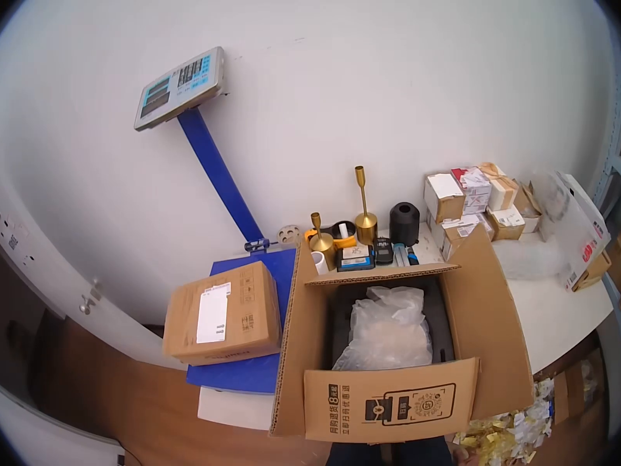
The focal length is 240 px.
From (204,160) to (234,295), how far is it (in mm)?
335

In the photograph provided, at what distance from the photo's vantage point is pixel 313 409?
0.872ft

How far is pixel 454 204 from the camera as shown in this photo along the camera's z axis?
21.50 inches

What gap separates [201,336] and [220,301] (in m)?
0.095

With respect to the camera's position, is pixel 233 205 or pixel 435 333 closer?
pixel 435 333

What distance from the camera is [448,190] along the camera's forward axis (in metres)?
0.555

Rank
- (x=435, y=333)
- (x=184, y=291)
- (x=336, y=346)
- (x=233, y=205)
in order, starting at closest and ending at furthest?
(x=435, y=333) < (x=336, y=346) < (x=184, y=291) < (x=233, y=205)

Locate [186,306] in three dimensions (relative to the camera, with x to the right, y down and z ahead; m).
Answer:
(-0.305, 0.181, 0.511)

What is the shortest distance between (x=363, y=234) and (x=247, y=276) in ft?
1.271

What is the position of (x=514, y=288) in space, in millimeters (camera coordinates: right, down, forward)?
(573, 157, 473)

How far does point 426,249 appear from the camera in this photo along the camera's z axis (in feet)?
2.247

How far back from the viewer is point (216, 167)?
560 mm

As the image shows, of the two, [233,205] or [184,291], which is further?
[233,205]

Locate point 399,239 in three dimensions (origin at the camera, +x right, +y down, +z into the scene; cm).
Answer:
(27.2, 1.9, 69.8)

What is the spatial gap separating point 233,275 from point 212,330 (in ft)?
0.475

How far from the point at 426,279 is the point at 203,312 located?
48.8 centimetres

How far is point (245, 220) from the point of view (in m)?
0.692

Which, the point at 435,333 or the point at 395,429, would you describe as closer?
the point at 395,429

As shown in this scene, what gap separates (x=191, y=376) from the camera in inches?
18.50

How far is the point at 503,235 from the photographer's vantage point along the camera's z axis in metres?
0.523

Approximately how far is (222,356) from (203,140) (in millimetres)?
499

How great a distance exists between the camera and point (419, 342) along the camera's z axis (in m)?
0.347

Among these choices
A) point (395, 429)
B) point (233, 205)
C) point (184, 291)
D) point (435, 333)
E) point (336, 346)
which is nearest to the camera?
point (395, 429)
